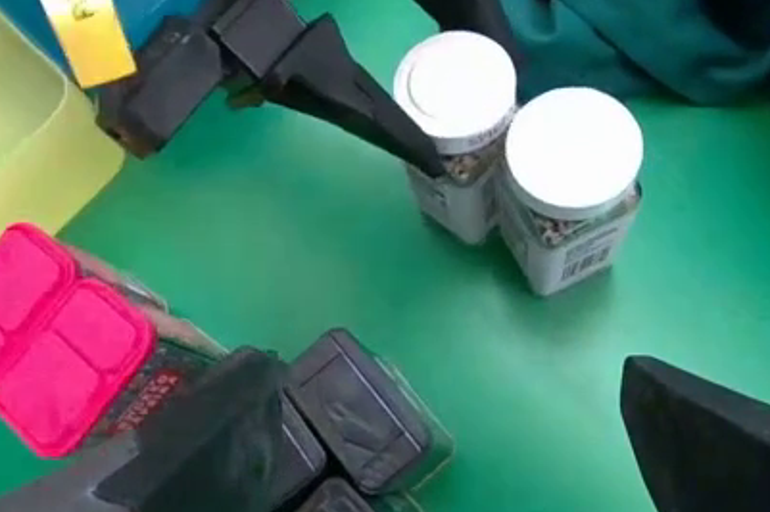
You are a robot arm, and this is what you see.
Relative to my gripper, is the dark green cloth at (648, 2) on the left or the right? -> right
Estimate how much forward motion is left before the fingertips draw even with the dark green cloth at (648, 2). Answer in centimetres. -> approximately 22.9 centimetres
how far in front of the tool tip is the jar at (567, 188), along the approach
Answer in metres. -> approximately 0.107 metres
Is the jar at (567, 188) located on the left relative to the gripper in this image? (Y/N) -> N
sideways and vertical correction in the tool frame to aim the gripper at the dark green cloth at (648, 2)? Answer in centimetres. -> right: 11.1 centimetres, then up: 7.3 centimetres
